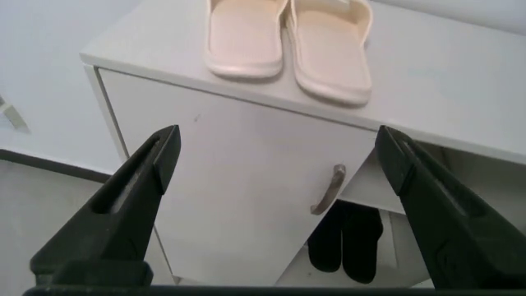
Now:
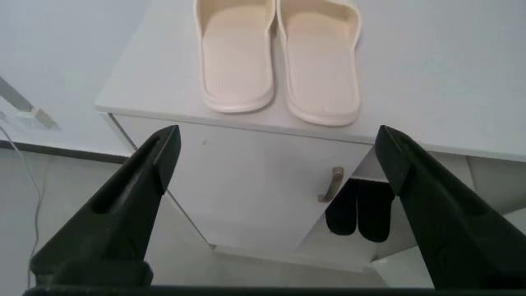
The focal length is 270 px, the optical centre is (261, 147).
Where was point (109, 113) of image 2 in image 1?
[95, 66]
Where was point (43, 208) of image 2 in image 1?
out of view
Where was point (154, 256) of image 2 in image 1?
hidden
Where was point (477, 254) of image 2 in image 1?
on the gripper
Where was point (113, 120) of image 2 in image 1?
[98, 78]
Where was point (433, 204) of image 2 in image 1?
on the gripper
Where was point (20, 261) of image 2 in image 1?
out of view
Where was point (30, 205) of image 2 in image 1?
out of view
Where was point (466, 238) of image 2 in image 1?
on the gripper
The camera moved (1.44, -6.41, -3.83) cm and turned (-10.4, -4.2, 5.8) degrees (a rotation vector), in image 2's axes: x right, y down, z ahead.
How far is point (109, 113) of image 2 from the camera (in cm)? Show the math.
Match in image 1: (95, 66)
Lens distortion: small
With the camera's turn undone = (95, 66) rotated by (10.4, 4.2, -5.8) degrees = (101, 31)
Parallax in y = 31 - 113 = -82 px
Pixels from centre = 31 - 147 = -116 px
Depth = (focal length * move down - pixels from centre * move ahead) / parallax = (270 * (-6.41) - (-116) * (-3.83)) / (-82) = (-1730.7 - 444.28) / (-82) = -2174.98 / (-82) = 26.5 cm
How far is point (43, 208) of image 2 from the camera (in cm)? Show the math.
Match in image 1: out of view, so can't triangulate
Estimated depth ~ 91.5 cm
